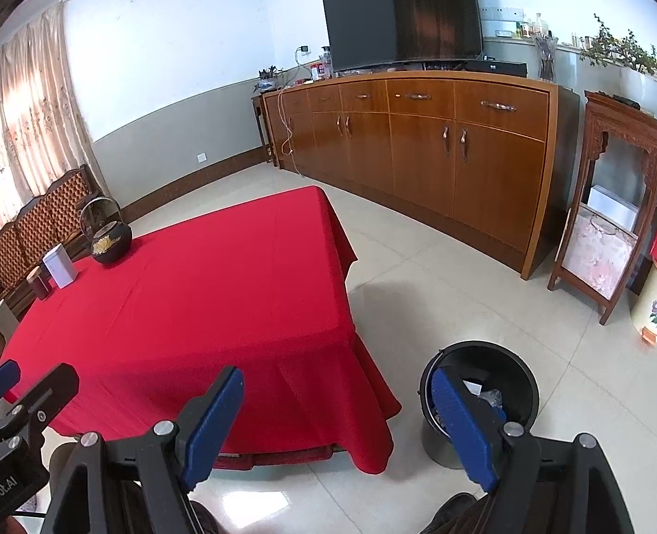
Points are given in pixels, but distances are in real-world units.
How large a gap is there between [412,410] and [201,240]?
26.85 inches

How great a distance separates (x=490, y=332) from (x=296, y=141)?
76.73 inches

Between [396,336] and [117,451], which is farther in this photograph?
[396,336]

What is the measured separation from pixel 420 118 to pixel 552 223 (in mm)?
718

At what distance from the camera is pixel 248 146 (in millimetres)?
2876

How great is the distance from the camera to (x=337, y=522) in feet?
1.485

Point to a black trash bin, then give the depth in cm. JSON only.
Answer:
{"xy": [487, 384], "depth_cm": 55.2}

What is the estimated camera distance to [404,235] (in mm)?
1348

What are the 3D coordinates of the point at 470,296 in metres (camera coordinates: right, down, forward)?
(0.522, 0.101, 0.961)

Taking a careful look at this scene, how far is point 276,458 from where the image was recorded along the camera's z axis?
52.2 centimetres

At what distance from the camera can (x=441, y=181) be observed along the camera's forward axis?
3.841ft

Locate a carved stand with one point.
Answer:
(610, 203)

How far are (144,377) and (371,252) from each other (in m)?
1.068

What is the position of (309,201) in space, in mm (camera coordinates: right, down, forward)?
(-46, -160, 686)

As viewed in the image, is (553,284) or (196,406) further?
(553,284)

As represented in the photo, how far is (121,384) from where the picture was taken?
358 mm

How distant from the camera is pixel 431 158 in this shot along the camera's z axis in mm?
1157

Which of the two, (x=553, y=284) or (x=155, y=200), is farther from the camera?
(x=155, y=200)

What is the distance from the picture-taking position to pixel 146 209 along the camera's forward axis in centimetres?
253.8
